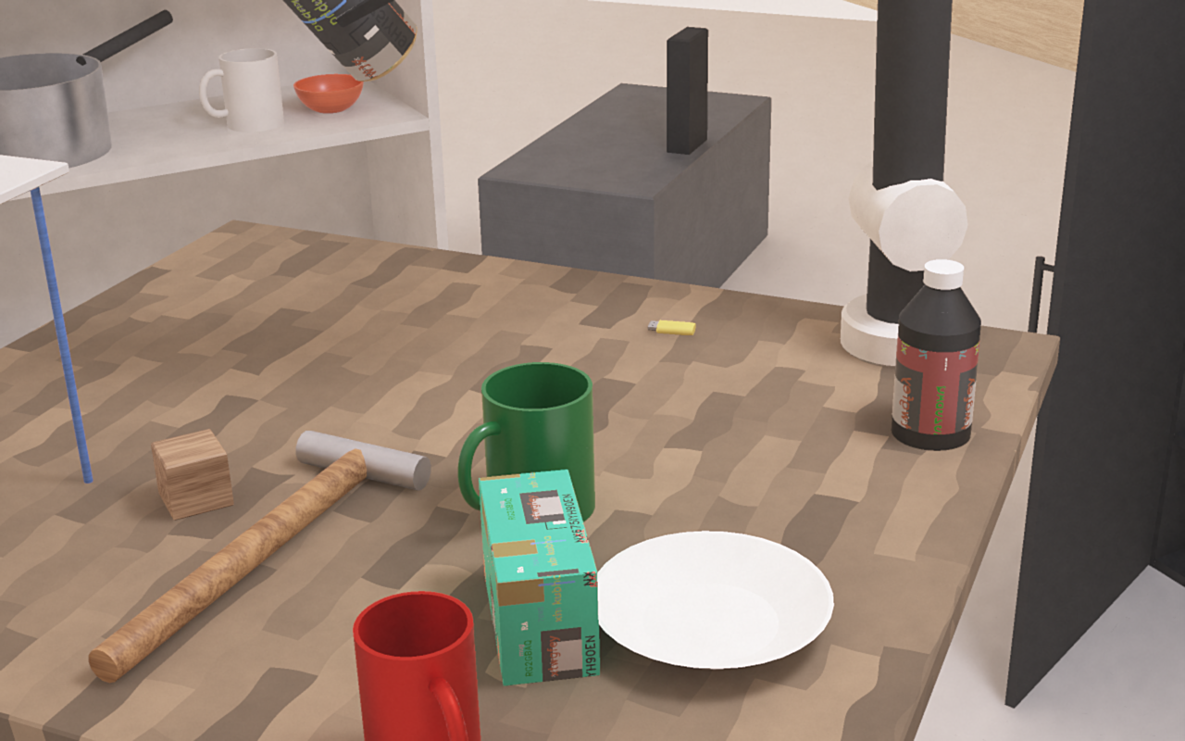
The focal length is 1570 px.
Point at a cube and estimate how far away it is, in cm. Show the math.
Location: (193, 474)
Edges: (183, 435), (202, 512)
Size in pixels = √((202 − 183)² + (512 − 435)²) = 79 px
Real size ≈ 6.1 cm
Depth = focal length × real size / size in pixels = 1570 × 6.1 / 79 = 121.2 cm
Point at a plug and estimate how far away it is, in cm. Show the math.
Location: (672, 327)
Edges: (648, 325), (694, 329)
Size in pixels = √((694 − 648)² + (329 − 325)²) = 46 px
Real size ≈ 4.4 cm
Depth = focal length × real size / size in pixels = 1570 × 4.4 / 46 = 150.2 cm
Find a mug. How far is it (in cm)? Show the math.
Location: (535, 430)
Edges: (471, 431), (594, 445)
Size in pixels = √((594 − 471)² + (445 − 431)²) = 124 px
Real size ≈ 9.4 cm
Depth = focal length × real size / size in pixels = 1570 × 9.4 / 124 = 119.0 cm
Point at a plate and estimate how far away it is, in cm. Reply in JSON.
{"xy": [713, 599], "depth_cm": 107.2}
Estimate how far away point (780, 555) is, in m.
1.088
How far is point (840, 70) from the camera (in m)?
4.954
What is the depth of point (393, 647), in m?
0.925
